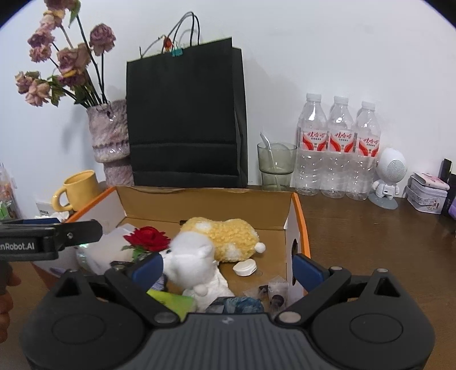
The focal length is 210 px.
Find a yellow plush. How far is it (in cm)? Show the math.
Pixel: (225, 235)
Opposite edges: (218, 261), (220, 221)
Apparent size = sqrt((220 - 218)^2 + (261 - 221)^2) = 40 px
True size: about 5.1 cm
Distance from the camera = focal length * true size / apparent size = 210 * 5.1 / 40 = 26.8 cm
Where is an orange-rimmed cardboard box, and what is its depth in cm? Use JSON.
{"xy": [205, 203], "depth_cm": 34.9}
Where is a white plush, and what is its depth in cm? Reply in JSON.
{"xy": [194, 260], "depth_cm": 19.9}
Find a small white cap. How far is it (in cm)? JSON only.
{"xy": [244, 267], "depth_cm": 26.0}
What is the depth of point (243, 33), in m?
0.362
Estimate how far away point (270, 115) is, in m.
0.450
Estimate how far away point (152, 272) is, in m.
0.111
